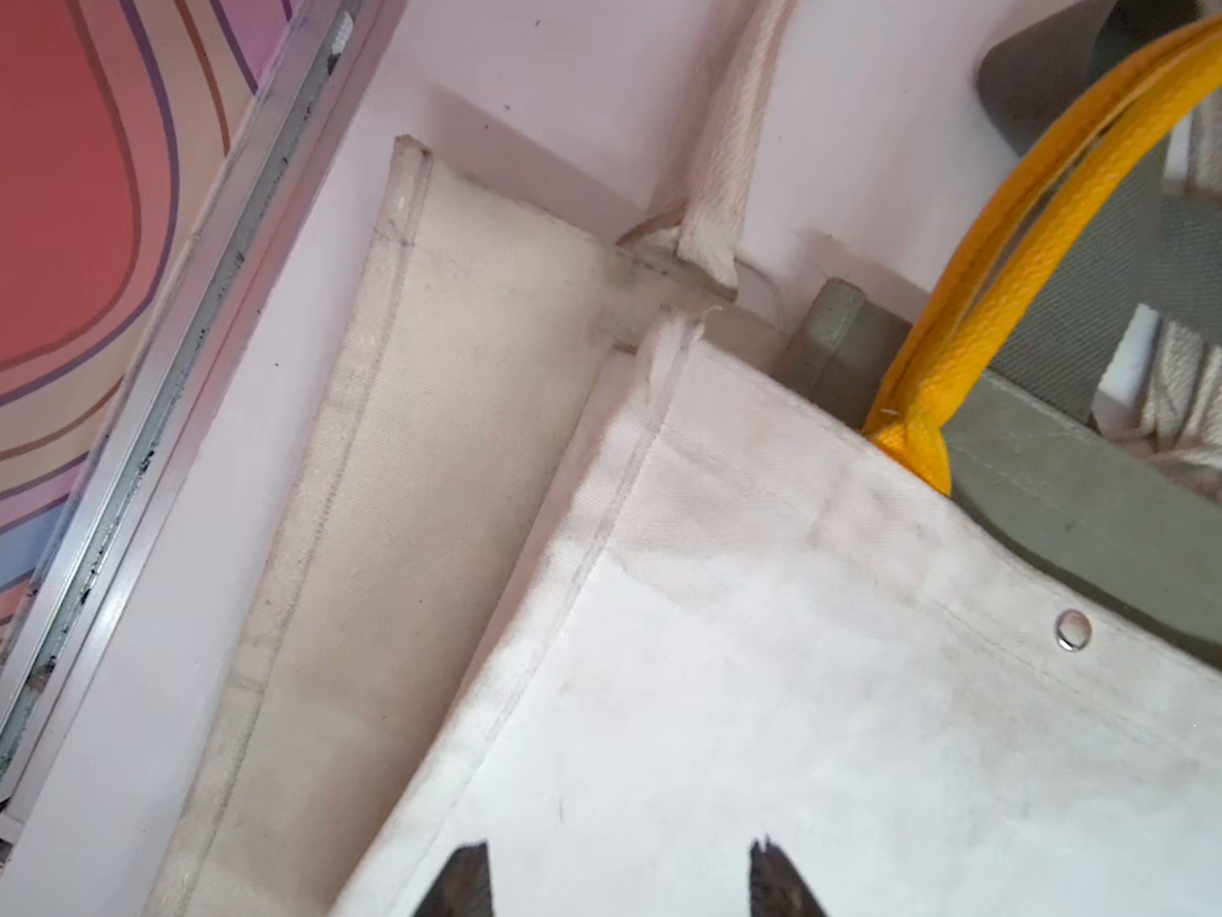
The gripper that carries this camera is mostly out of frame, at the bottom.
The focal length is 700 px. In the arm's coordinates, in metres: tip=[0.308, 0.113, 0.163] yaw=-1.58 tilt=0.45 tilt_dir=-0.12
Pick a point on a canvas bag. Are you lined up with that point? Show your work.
Canvas bag: pixel (1164, 914)
Spot straight below the gripper: (598, 710)
Gap right in the picture ≈ 0.162 m
Gap up in the picture ≈ -0.064 m
Picture right, in the arm's axes = (cos(yaw), sin(yaw)) = (cos(-1.58), sin(-1.58)) = (-0.009, -1.000)
Picture up, in the arm's axes = (-sin(yaw), cos(yaw)) = (1.000, -0.009)
Move = gap right · picture right + gap up · picture up = 0.162 · (-0.009, -1.000) + (-0.064) · (1.000, -0.009) = (-0.065, -0.161) m
New position = tip + move = (0.308, 0.113) + (-0.065, -0.161) = (0.243, -0.048) m
Distance to move = √((-0.065)² + (-0.161)²) = 0.174 m
Lined up (within 0.02 m)? 0.174 ≥ 0.02, so no
